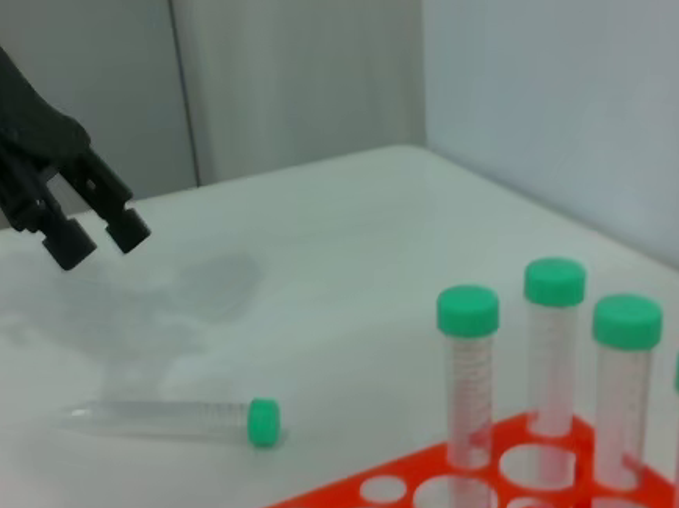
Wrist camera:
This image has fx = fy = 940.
If I'm looking through this camera, how far away is pixel (330, 260)?
Answer:
~70.1 cm
Which sits closer to the camera, pixel (665, 455) or pixel (399, 130), in this frame?
Answer:
pixel (665, 455)
Of pixel (310, 400) and pixel (424, 186), which one is farther from the camera?
Answer:
pixel (424, 186)
Which sits further from the lens, pixel (360, 39) or pixel (606, 161)?
Answer:
pixel (360, 39)
what is distance between pixel (330, 260) and pixel (665, 455)
Answer:
~29.7 cm
Distance, pixel (399, 130) to pixel (360, 39)?
Answer:
~11.7 cm
Determine the distance from pixel (424, 186) to pixel (606, 161).
Answer:
~18.1 cm
